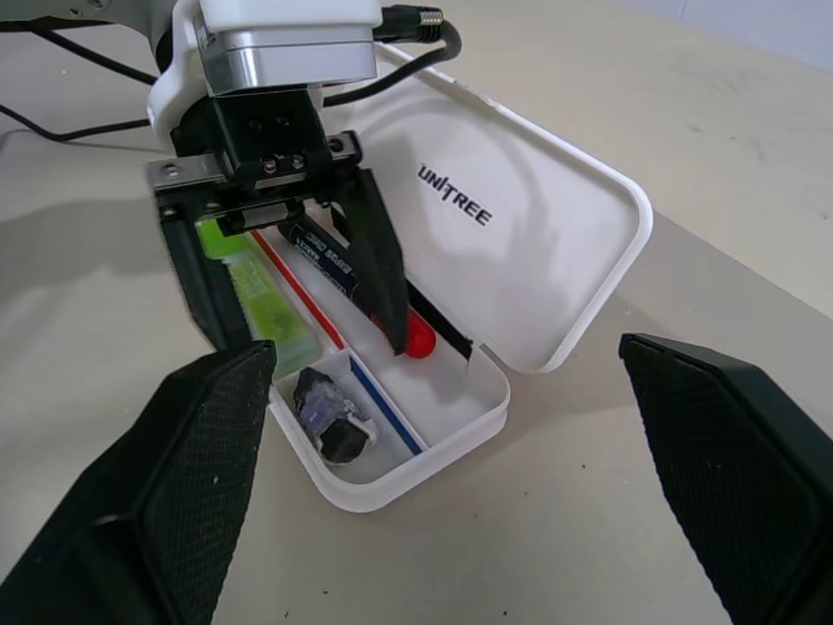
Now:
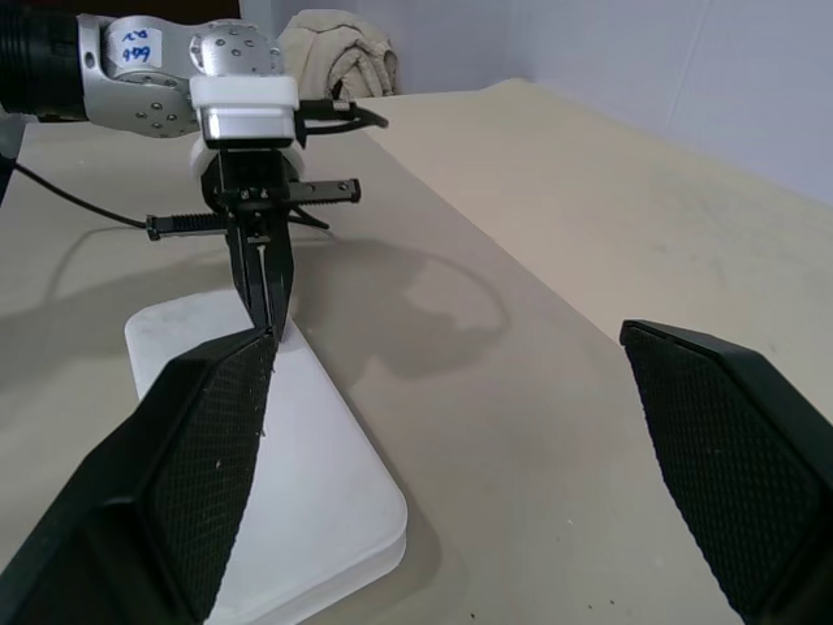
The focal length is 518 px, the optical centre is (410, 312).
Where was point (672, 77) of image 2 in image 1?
out of view
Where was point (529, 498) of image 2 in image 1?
[611, 354]
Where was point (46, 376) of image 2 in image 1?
[77, 273]
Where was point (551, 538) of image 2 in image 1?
hidden
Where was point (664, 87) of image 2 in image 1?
out of view
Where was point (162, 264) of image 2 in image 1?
hidden
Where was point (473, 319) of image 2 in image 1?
hidden
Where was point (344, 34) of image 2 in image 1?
out of view
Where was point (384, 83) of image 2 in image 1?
out of view
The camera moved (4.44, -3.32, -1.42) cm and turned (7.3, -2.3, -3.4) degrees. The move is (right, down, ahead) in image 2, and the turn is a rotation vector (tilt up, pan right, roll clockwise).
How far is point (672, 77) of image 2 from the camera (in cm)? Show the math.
Match in image 1: out of view, so can't triangulate
Estimated depth ~ 67.4 cm
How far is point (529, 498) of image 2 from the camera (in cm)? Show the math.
Match in image 1: (611, 354)
Lens distortion: small
With the camera's turn undone = (611, 354) rotated by (-7.3, 2.3, 3.4) degrees = (635, 436)
Disparity in x = 635 - 529 = 106 px
Pixels from centre = 635 - 410 = 225 px
Depth = (focal length * move right - pixels from centre * move ahead) / disparity = (518 * 4.44 - 225 * (-1.42)) / 106 = (2299.92 - (-319.5)) / 106 = 2619.42 / 106 = 24.7 cm
